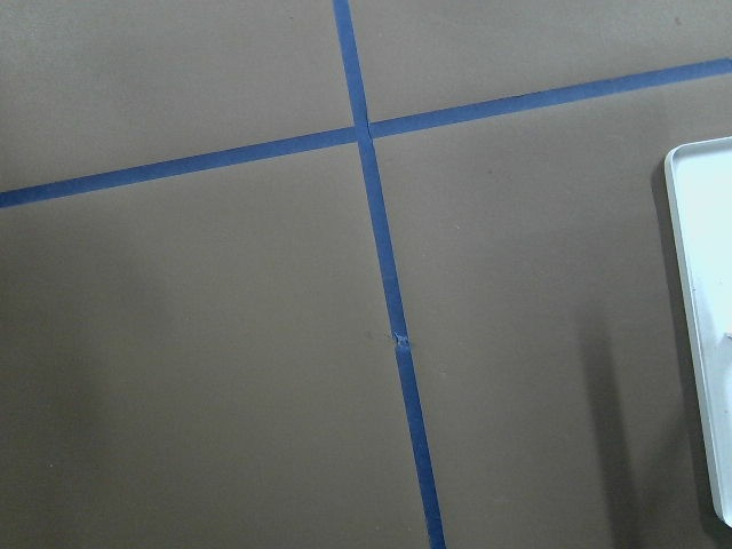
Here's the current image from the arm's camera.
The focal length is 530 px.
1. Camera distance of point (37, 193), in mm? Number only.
337
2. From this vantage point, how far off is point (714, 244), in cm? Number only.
33.2
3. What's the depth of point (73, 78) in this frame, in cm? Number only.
33.6
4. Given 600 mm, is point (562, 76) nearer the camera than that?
yes
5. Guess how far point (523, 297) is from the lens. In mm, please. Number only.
335
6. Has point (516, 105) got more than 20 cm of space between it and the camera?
yes
